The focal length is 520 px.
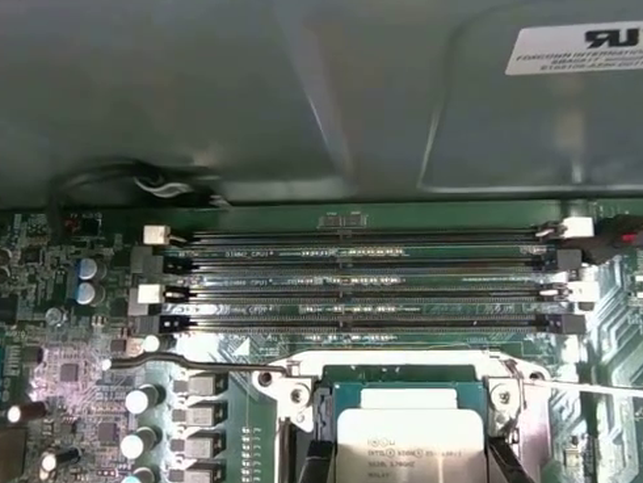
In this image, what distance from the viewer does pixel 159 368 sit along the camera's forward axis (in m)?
0.194

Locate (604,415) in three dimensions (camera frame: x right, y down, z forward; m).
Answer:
(0.096, 0.059, 0.173)

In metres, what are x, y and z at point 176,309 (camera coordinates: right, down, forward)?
(-0.053, 0.024, 0.192)

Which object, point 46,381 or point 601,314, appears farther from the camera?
point 46,381

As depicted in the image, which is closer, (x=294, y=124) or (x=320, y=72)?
(x=320, y=72)

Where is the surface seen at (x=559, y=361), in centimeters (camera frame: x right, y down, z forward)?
(8.2, 4.1, 17.7)

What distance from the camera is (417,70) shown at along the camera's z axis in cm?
9.1

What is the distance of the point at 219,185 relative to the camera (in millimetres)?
185

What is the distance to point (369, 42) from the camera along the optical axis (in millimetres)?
81

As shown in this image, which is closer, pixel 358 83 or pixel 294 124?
pixel 358 83

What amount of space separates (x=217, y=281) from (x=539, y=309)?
115 millimetres

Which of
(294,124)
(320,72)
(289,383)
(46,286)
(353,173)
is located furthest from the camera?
(46,286)

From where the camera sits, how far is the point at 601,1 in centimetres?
6.8

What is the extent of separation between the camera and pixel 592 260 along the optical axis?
16.0 centimetres

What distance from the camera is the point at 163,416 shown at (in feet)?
0.627

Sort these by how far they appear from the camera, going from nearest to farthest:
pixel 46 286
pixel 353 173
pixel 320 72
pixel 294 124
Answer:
pixel 320 72 < pixel 294 124 < pixel 353 173 < pixel 46 286

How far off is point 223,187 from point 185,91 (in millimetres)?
84

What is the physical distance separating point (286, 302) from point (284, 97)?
0.099 m

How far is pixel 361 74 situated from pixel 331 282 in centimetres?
10.6

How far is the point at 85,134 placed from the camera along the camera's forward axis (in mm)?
128

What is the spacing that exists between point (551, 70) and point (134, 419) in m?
0.176

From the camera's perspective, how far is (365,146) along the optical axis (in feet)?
0.447

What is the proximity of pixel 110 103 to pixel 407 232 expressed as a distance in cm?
11.2
